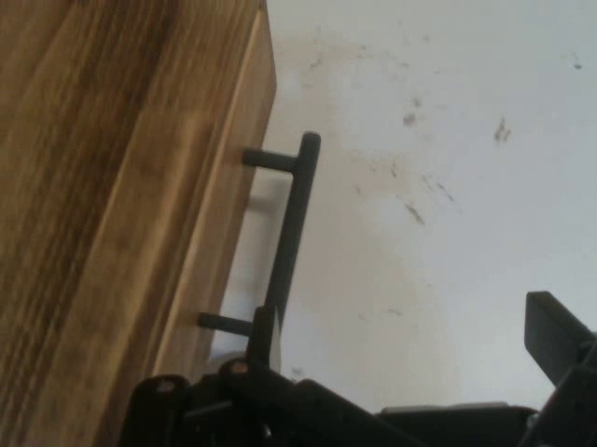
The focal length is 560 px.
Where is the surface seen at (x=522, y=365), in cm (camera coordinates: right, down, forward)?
(16.5, 10.6, 42.1)

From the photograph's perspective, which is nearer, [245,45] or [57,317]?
[57,317]

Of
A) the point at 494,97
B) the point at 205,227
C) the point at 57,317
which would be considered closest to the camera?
the point at 57,317

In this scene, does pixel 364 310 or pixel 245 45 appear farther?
pixel 364 310

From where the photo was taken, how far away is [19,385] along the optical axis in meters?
0.292

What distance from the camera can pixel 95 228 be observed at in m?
0.326

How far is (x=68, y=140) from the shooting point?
1.145 ft

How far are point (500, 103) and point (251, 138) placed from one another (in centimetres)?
23.2

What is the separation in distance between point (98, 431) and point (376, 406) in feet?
0.672

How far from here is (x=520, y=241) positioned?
0.459 metres

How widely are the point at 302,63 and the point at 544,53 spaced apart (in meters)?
0.224

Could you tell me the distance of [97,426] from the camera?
0.935ft

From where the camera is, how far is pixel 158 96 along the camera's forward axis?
35.9 centimetres

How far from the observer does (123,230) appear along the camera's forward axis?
32.5cm

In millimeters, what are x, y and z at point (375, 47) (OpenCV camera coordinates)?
(72, -166, 535)

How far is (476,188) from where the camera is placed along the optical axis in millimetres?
478

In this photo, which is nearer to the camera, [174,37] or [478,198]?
[174,37]

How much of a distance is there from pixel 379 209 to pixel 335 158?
6.1cm

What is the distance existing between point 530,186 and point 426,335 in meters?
0.158

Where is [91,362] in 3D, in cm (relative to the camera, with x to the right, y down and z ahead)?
(-10.8, 7.3, 29.6)

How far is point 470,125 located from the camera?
502 mm

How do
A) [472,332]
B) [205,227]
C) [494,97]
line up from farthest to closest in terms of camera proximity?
1. [494,97]
2. [472,332]
3. [205,227]

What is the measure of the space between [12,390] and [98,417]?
0.047 metres
